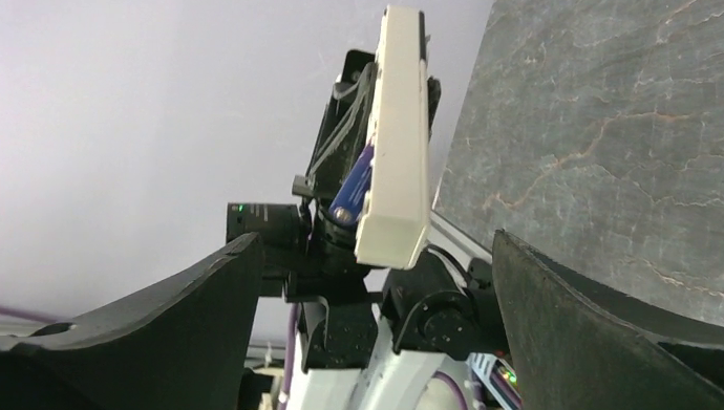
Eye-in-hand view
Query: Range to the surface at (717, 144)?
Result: 30.3 cm
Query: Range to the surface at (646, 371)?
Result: 6.1 cm
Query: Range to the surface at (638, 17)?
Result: 38.3 cm
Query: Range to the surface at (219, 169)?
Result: 64.7 cm
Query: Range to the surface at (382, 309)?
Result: 43.3 cm
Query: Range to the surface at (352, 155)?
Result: 23.9 cm
